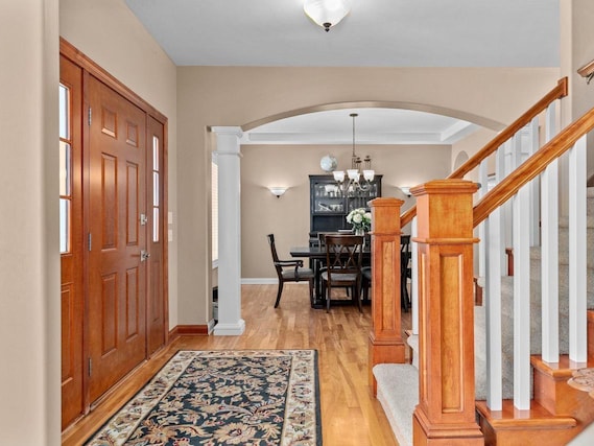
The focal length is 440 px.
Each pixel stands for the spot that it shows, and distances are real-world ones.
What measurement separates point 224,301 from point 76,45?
2660mm

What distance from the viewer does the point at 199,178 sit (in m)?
4.37

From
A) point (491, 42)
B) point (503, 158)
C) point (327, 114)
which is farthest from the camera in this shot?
point (327, 114)

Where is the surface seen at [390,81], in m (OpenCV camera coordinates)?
(0.94, -1.40, 4.33)

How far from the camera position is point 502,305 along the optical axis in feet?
6.79

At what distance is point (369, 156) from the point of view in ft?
26.7

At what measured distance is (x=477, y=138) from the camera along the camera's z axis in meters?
6.88

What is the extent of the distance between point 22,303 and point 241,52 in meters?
3.09

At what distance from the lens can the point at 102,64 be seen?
288cm

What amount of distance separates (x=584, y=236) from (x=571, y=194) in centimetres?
16

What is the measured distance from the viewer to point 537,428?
1543 millimetres

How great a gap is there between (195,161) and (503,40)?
3002mm

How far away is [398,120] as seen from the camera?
675cm

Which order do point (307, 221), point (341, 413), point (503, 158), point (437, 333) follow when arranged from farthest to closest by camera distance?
point (307, 221)
point (503, 158)
point (341, 413)
point (437, 333)

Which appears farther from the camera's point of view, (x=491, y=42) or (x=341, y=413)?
(x=491, y=42)

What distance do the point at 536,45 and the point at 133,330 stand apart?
411 cm

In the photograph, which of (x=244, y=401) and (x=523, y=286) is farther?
(x=244, y=401)

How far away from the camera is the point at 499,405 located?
1.59 meters

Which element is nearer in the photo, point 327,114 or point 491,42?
point 491,42

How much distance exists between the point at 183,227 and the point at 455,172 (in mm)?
2662

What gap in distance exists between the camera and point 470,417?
59.0 inches

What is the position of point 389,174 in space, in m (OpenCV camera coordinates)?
(1.74, -0.90, 8.15)

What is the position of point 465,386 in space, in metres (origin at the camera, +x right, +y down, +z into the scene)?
(0.58, 0.57, 1.50)
